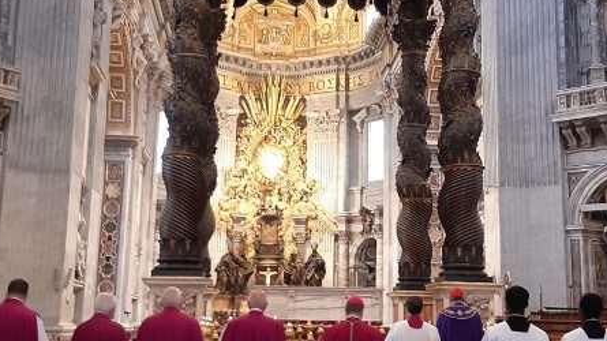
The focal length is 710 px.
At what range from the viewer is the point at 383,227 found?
24.5 meters

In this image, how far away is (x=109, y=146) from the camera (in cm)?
2042

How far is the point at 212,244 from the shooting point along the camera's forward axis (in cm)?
2785

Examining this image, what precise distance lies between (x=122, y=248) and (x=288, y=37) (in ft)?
49.7

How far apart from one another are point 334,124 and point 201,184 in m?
23.3

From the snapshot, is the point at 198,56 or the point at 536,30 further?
the point at 536,30

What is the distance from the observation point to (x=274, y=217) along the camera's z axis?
26.4 metres

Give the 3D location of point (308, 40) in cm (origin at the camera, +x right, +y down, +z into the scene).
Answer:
(26, -558, 3114)

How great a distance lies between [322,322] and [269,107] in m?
20.9

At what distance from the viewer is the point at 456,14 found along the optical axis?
6907 millimetres

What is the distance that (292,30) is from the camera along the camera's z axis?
104 feet

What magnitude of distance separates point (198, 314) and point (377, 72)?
22971 mm

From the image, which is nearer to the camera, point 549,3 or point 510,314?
point 510,314

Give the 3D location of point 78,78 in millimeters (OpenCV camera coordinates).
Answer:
(-4407, -1792, 14392)

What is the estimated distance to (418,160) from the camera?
8398 millimetres

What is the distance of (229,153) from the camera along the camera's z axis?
29916mm

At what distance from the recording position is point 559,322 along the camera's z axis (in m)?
11.7

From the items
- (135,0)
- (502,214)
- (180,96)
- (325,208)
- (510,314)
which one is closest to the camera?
(510,314)

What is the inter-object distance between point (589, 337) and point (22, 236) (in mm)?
11569

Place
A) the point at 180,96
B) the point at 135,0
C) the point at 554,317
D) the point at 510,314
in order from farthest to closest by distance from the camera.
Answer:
the point at 135,0 > the point at 554,317 > the point at 180,96 > the point at 510,314

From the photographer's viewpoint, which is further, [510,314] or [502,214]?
[502,214]

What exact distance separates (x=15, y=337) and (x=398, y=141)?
5.33 meters

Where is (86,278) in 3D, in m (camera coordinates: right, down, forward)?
(-4.96, 2.50, 16.51)
